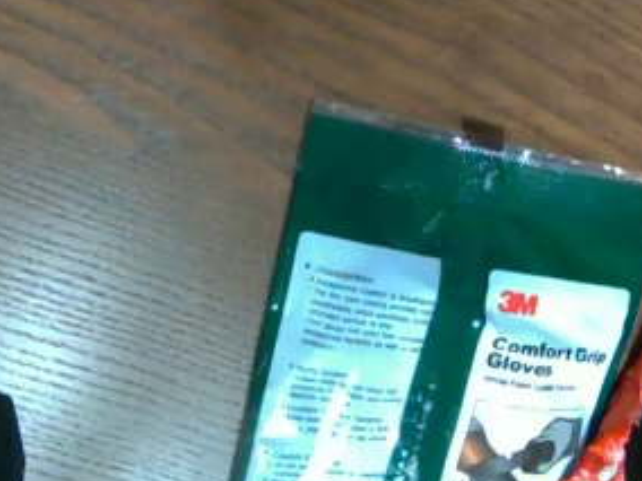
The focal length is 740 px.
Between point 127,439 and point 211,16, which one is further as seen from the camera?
point 127,439

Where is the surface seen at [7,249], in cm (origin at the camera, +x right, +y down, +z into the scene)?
(-10.4, 0.3, 24.4)

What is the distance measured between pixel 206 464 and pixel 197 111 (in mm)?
128

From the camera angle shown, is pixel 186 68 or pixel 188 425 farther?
pixel 188 425

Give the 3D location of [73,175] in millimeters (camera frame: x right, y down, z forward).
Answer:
(-82, -22, 241)

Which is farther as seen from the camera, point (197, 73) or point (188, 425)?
point (188, 425)

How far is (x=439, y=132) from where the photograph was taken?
0.833ft

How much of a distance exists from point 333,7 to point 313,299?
0.099 m

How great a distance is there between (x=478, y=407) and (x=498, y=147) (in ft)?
0.306

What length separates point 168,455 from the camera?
271mm

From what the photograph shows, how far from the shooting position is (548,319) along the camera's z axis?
0.269m

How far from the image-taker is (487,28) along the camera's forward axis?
0.817 ft

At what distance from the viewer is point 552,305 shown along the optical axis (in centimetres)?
26.9

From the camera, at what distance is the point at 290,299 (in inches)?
9.98

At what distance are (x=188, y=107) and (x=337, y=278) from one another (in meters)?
0.076

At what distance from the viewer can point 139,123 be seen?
240 millimetres

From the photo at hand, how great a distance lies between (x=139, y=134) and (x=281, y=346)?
0.087m

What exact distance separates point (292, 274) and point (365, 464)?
0.076m

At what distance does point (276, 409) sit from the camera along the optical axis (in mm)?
262

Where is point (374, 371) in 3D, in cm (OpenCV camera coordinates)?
(1.8, 4.5, 26.1)

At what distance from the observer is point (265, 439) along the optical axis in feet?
0.868
